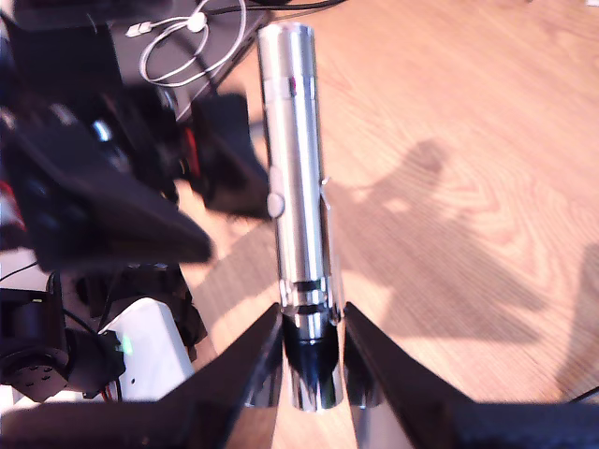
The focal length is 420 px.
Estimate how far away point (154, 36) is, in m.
0.639
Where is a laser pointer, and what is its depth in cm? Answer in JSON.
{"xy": [295, 178], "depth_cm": 11.5}
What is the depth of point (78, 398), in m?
0.464
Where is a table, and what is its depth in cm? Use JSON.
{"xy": [467, 140], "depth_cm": 39.6}
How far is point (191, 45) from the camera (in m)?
0.605
